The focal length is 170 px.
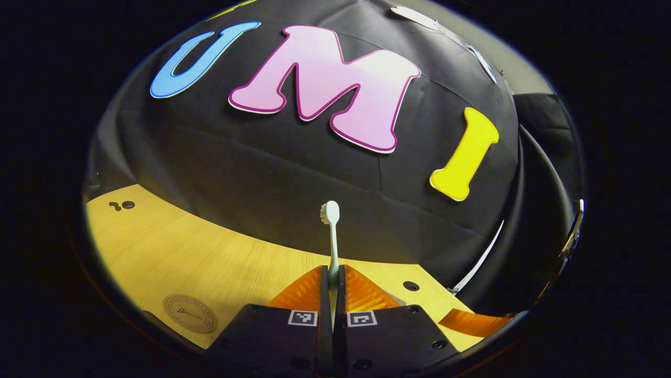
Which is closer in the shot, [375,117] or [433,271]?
[375,117]

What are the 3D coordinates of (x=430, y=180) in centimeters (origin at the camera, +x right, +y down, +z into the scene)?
(23.7, -3.1, 37.0)

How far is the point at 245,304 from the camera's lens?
0.195m

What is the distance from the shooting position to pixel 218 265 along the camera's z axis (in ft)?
0.826

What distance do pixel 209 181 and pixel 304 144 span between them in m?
0.247

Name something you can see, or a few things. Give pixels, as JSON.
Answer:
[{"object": "coaster", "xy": [190, 313]}, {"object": "toothbrush", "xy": [331, 236]}]

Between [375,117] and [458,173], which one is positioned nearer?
[375,117]

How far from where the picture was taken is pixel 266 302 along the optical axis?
220 millimetres

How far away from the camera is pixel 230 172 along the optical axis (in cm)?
31.3

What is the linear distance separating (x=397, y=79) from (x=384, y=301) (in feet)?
1.398

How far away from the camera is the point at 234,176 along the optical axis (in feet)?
1.039

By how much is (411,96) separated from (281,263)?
54.0 cm

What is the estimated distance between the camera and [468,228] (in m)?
0.447

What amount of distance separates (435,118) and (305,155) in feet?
1.068

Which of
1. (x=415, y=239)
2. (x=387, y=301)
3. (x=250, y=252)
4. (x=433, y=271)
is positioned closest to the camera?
(x=387, y=301)

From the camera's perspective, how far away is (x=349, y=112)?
11.59 inches

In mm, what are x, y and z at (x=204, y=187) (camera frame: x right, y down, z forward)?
(-320, -13, 319)

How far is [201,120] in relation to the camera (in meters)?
0.244
